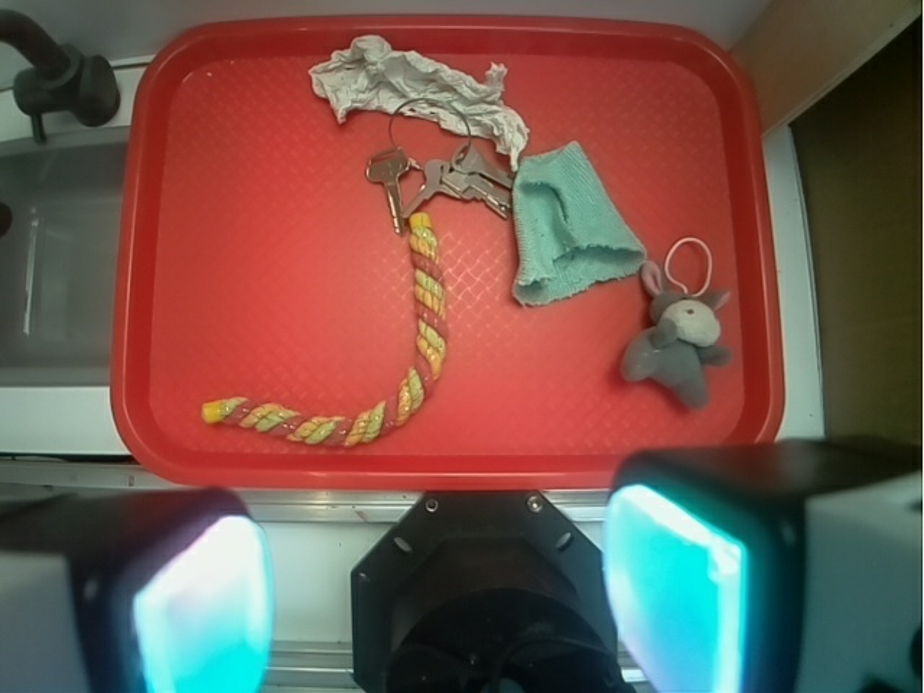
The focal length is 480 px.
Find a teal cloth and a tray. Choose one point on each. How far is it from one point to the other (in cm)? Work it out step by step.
Teal cloth: pixel (571, 233), depth ≈ 27.1 cm
Tray: pixel (246, 217), depth ≈ 29.2 cm
Difference in the image plane ≈ 19.6 cm
Depth difference = 29.2 − 27.1 = 2.1 cm
Total distance = √(difference in the image plane² + depth difference²) = √(19.6² + 2.1²) = 19.7 cm
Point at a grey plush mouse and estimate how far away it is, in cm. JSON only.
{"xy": [676, 340], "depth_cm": 25.4}
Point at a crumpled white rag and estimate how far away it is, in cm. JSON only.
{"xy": [412, 80], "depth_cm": 28.6}
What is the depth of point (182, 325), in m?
0.285
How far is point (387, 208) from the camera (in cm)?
29.2
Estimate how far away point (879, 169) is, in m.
0.248
